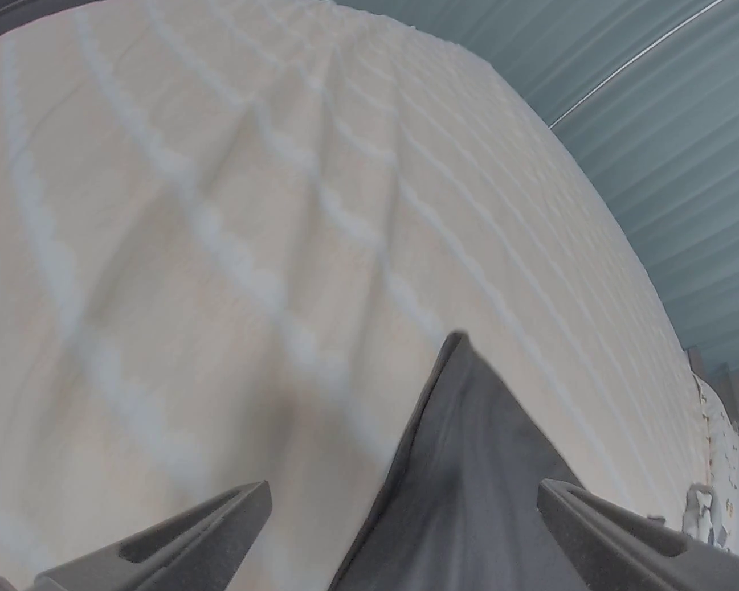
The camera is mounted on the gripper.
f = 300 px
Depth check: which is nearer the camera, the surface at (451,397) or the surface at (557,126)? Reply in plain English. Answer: The surface at (451,397) is closer.
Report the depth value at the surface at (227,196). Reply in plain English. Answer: That's 0.150 meters.
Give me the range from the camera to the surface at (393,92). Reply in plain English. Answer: 0.315 meters, roughly.
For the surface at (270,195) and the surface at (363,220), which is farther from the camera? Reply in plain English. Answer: That would be the surface at (363,220).
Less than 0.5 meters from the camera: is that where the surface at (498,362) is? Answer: Yes
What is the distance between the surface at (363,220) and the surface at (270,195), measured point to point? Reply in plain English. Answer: 0.058 meters or so.
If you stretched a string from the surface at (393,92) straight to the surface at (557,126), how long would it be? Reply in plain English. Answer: It comes to 1.183 meters.
